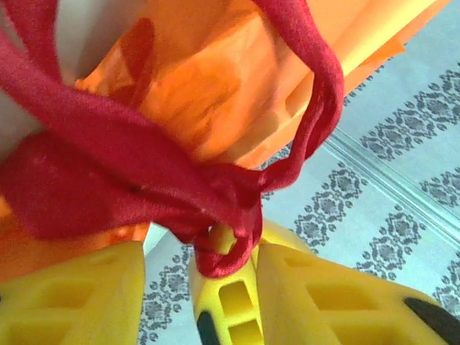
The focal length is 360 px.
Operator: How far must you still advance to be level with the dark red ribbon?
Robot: 0.007 meters
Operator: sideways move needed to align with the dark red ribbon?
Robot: left: 0.021 meters
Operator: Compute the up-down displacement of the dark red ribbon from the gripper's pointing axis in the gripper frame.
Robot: up: 0.018 meters
